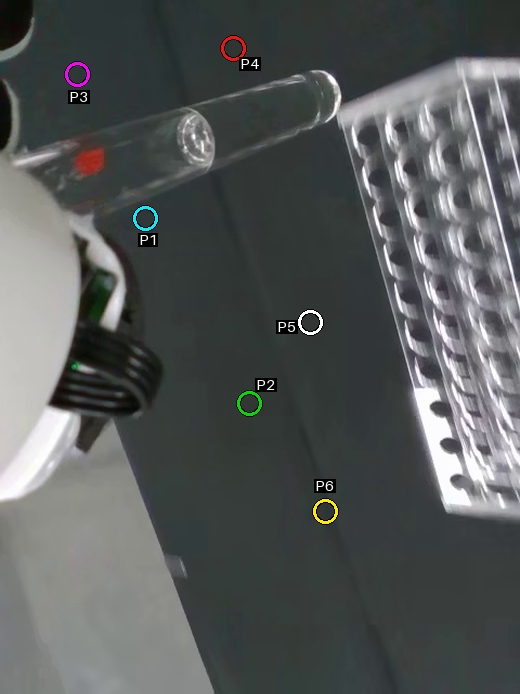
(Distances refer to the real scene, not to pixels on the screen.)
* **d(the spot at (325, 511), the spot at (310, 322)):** 18.1 centimetres.
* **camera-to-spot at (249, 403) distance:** 63.7 centimetres.
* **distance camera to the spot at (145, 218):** 66.2 centimetres.
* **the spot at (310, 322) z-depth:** 54.9 centimetres.
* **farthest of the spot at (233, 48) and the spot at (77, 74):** The spot at (77, 74).
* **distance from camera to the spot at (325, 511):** 60.8 centimetres.
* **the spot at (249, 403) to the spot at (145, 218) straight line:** 21.2 centimetres.
